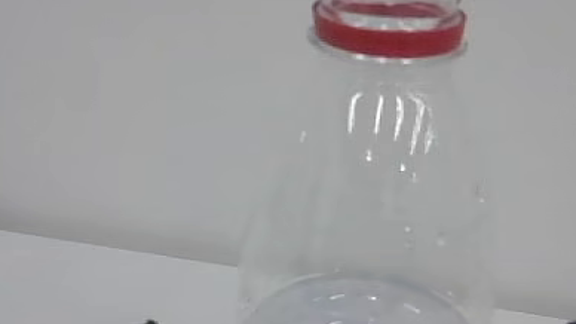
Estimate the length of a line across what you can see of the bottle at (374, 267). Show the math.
Real span ≈ 16.0 cm
Opposite edges: (241, 260), (492, 275)
Apparent span = √((492 − 241)² + (275 − 260)²) = 251 px
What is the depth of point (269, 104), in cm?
41.7
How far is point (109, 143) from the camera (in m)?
0.449
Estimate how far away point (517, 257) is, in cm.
43.5
